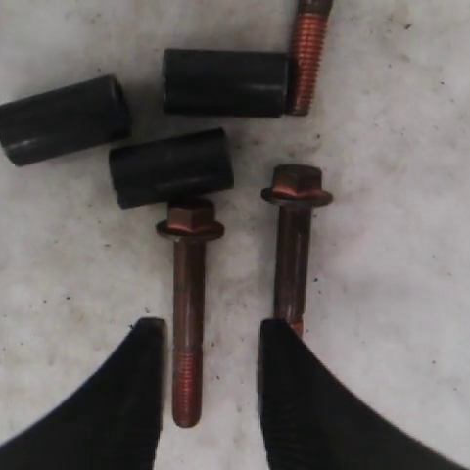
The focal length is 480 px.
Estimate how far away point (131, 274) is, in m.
0.155
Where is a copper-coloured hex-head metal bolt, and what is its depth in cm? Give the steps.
Position in the image: (297, 193)
Edge pixels: (274, 298), (304, 165)
Apparent size = √((304 − 274)² + (298 − 165)²) = 136 px
True size ≈ 4.2 cm
Depth = focal length × true size ÷ apparent size = 480 × 4.2 ÷ 136 = 14.8 cm
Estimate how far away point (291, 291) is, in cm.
14.6
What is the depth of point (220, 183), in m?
0.136
